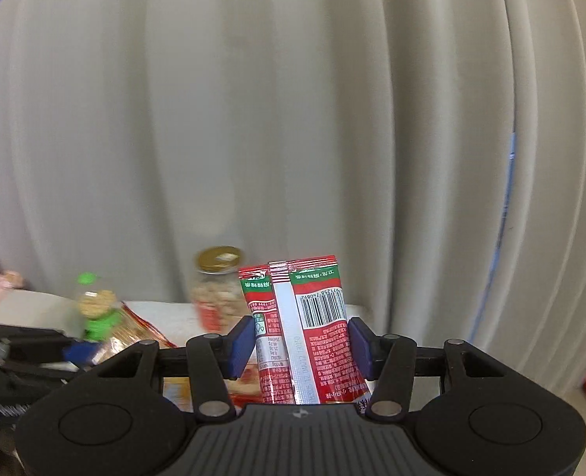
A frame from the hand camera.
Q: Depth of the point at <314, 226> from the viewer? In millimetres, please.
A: 517mm
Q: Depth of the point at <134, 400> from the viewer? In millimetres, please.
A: 52mm
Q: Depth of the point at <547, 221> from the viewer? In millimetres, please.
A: 366mm
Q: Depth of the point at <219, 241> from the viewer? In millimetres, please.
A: 549mm
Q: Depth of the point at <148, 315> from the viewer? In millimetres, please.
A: 566mm
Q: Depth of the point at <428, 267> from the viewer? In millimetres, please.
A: 435mm
